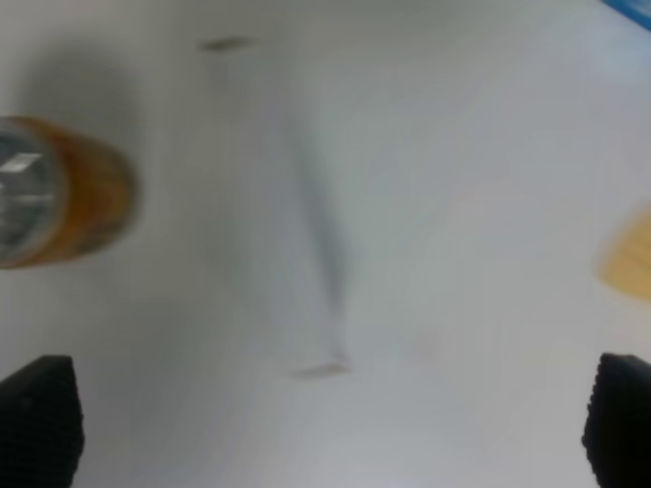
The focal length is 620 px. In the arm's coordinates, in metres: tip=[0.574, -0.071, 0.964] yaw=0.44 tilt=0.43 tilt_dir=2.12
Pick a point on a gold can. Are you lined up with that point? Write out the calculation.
Gold can: pixel (51, 194)
Where the gripper would land: (339, 311)
Error right in the image ≈ -0.117 m
Error up in the image ≈ 0.054 m
Image right, in the arm's axes = (cos(yaw), sin(yaw)) = (cos(0.44), sin(0.44)) = (0.905, 0.426)
Image up, in the arm's axes = (-sin(yaw), cos(yaw)) = (-0.426, 0.905)
Move = error right × image right + error up × image up = -0.117 × (0.905, 0.426) + 0.054 × (-0.426, 0.905) = (-0.129, -0.001) m
New position = tip + move = (0.574, -0.071) + (-0.129, -0.001) = (0.445, -0.072) m
Distance to move = √((-0.129)² + (-0.001)²) = 0.129 m
Lined up (within 0.02 m)? 0.129 ≥ 0.02, so no
